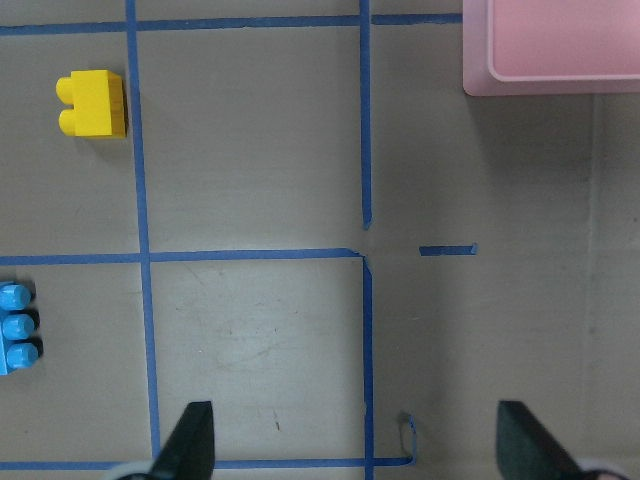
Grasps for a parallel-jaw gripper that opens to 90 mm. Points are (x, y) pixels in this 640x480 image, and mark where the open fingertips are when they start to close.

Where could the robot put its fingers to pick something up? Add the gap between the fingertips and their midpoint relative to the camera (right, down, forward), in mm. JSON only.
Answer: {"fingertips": [[56, 111], [134, 106]], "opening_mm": 82, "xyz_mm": [-235, -138, 480]}

